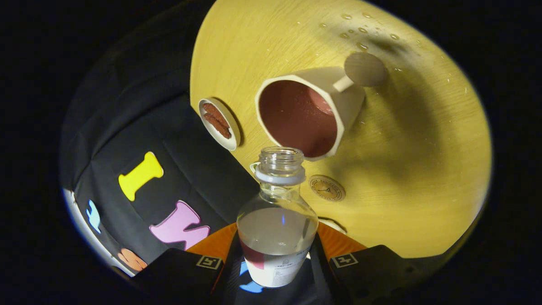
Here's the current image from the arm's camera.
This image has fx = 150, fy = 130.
Relative to the camera, is the small white round dish at pixel (219, 123) nearer than the cup at pixel (307, 111)? Answer yes or no.
No
What's the z-distance of the small round coaster at pixel (327, 187) from the camera? Give it in m.
0.319 m
I need to know which is nearer the camera, the point at (313, 188) or the point at (174, 189).
The point at (313, 188)
